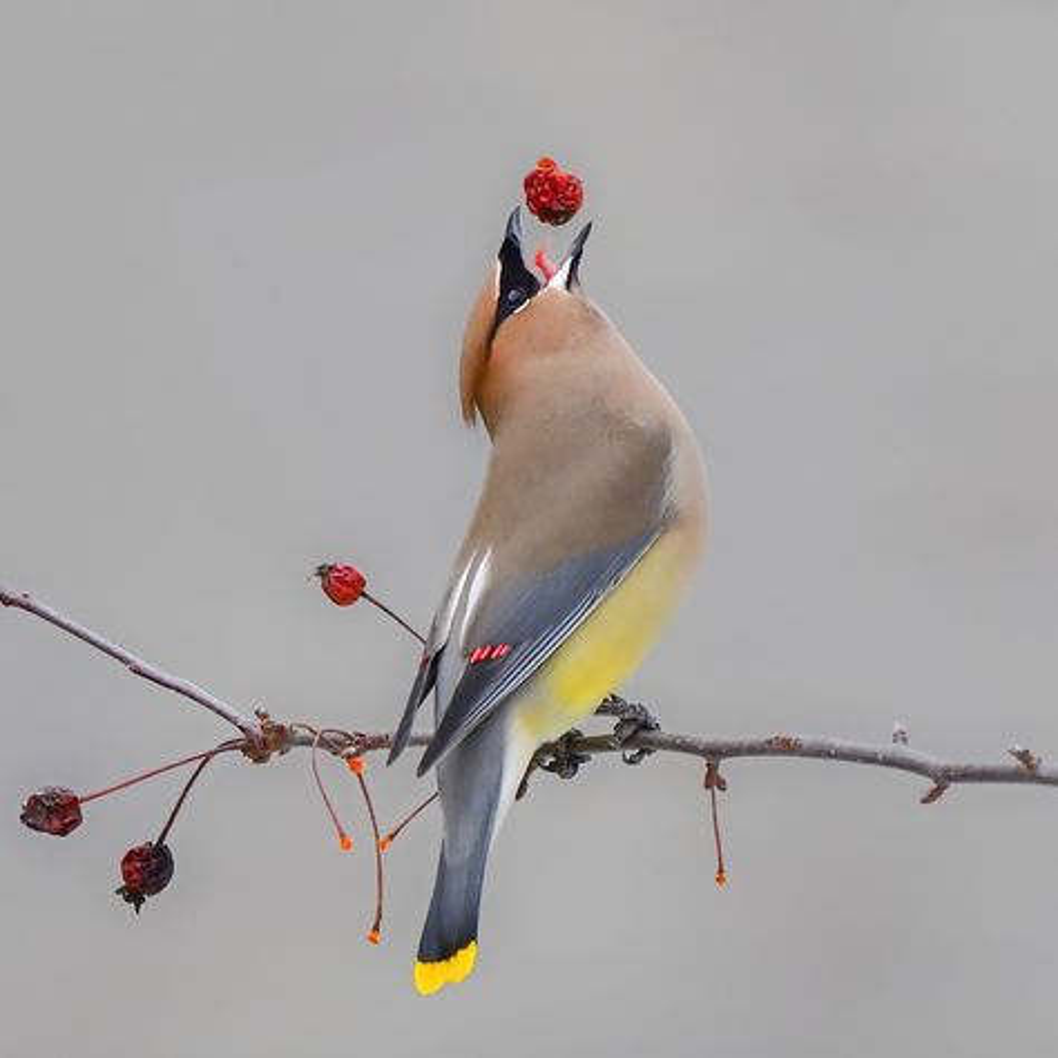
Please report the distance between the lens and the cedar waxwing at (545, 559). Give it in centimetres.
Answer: 63.7 centimetres
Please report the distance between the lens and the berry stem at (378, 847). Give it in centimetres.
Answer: 58.0 centimetres
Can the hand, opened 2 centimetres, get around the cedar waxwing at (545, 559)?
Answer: no
